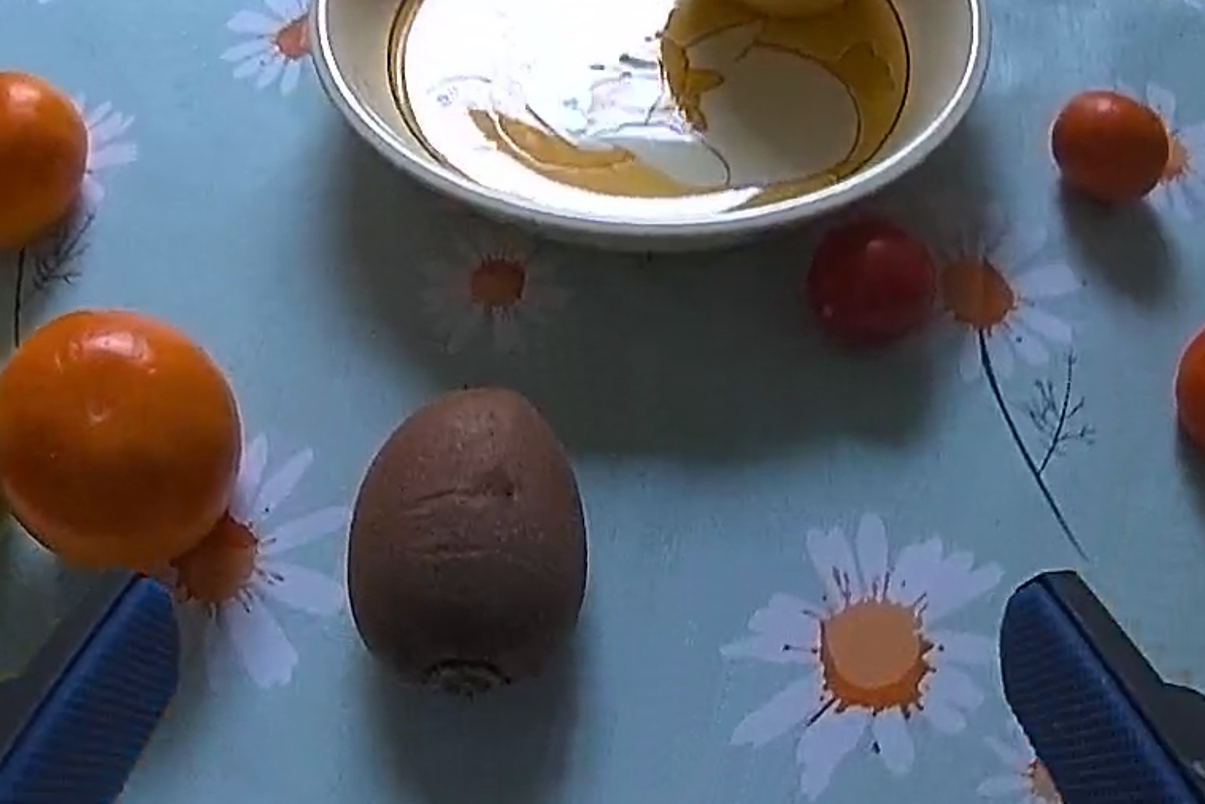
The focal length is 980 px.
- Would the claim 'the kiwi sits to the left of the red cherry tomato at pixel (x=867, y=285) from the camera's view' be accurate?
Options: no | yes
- yes
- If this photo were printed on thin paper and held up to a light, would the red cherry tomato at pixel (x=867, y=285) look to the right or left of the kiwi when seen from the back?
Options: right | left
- left
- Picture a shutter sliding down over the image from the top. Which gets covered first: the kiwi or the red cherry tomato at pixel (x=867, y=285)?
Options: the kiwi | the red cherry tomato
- the red cherry tomato
